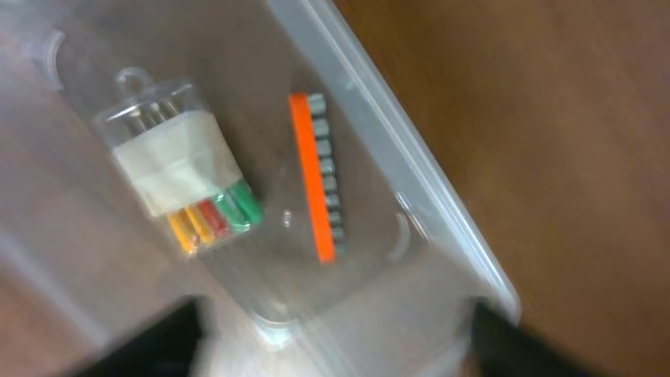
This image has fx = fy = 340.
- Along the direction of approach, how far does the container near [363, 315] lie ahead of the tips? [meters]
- 0.144 meters
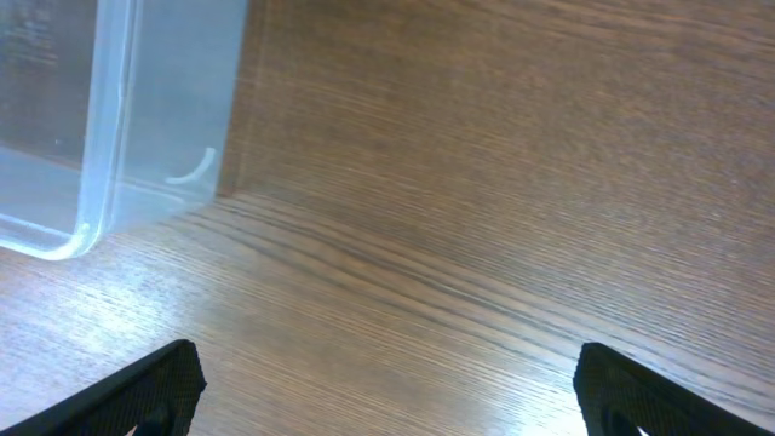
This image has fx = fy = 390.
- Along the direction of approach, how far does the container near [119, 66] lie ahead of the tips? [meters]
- 0.075 meters
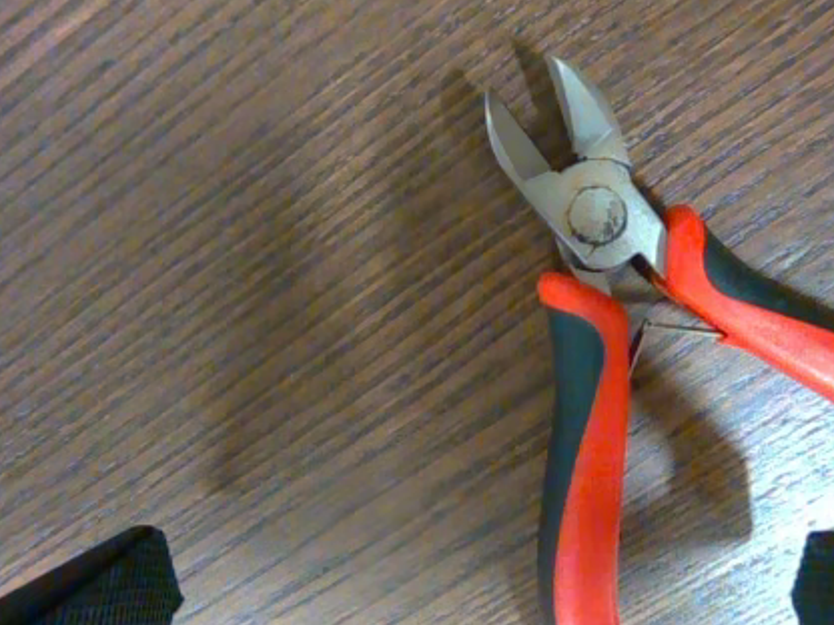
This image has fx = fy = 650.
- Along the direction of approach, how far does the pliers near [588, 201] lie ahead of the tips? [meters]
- 0.017 meters
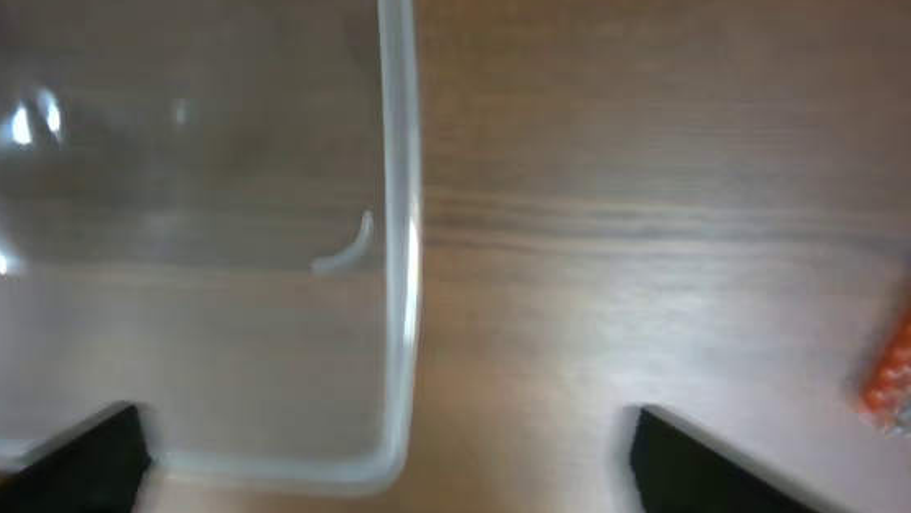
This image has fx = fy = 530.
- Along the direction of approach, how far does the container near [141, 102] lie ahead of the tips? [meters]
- 0.149 meters
